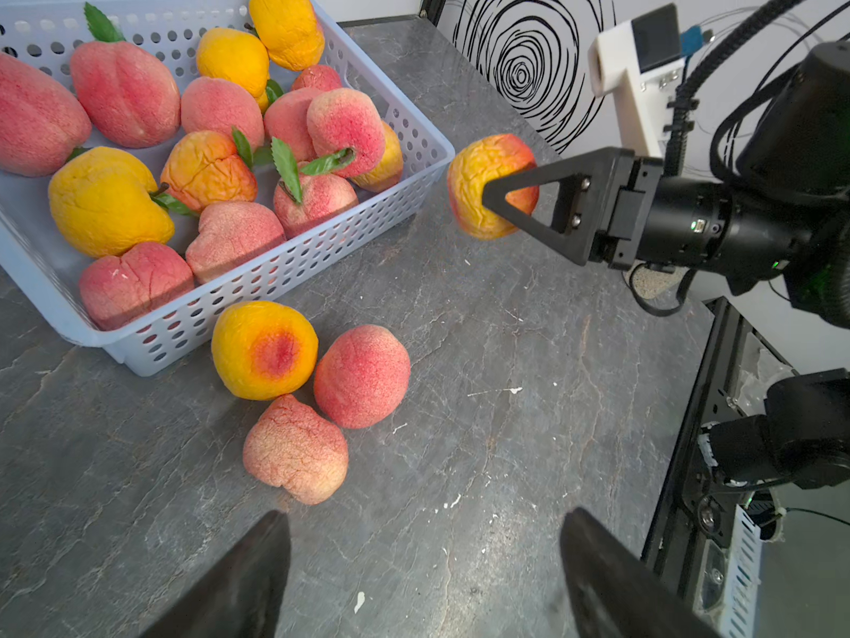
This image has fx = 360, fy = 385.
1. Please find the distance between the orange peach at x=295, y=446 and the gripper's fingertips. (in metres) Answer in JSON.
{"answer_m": 0.152}
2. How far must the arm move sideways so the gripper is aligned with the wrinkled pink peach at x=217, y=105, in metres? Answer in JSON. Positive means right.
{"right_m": -0.174}
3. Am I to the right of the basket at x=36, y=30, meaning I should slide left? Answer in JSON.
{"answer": true}
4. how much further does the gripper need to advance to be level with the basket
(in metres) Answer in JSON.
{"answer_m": 0.267}
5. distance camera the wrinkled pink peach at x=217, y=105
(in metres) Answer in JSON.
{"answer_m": 0.299}
